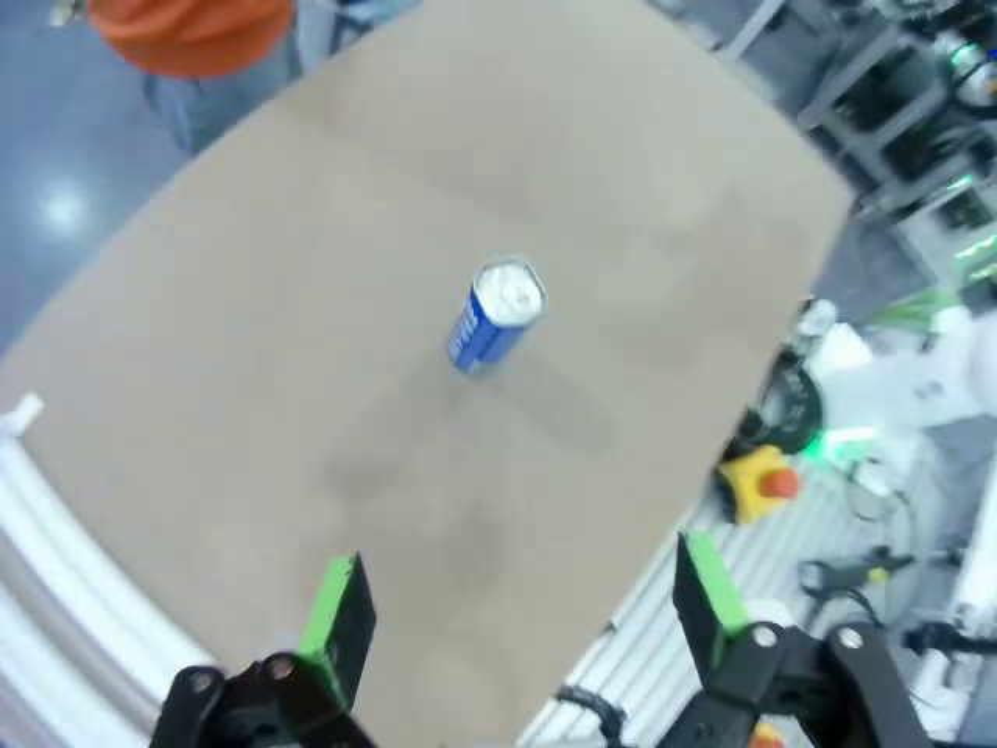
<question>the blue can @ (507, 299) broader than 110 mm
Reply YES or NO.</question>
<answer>NO</answer>
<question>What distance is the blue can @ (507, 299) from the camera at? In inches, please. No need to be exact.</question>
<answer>About 15 in from the camera.</answer>
